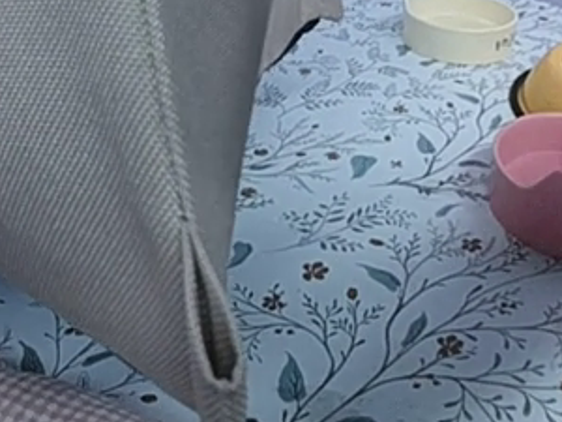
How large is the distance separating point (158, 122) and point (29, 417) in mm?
198

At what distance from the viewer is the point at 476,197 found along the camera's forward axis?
0.443 metres

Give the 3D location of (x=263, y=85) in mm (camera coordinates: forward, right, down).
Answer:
(591, -16, -117)

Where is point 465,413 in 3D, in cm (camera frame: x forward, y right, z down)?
(30.2, 9.2, 10.2)

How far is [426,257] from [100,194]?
32.9 centimetres

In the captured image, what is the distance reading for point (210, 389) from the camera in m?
0.081

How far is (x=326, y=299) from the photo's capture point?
1.213 ft

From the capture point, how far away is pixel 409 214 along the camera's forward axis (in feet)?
1.411

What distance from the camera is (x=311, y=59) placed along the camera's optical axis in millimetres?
636

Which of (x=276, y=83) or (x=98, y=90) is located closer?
(x=98, y=90)

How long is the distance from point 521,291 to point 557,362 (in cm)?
5.6

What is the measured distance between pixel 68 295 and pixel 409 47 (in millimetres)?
604

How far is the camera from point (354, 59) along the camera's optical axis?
2.075ft

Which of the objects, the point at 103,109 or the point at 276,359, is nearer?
the point at 103,109

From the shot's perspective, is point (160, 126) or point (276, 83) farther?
point (276, 83)

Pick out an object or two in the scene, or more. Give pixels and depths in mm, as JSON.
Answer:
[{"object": "beige fabric", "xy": [10, 12], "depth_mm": 85}]

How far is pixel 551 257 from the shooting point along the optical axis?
0.389 meters

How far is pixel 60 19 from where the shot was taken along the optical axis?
3.25 inches
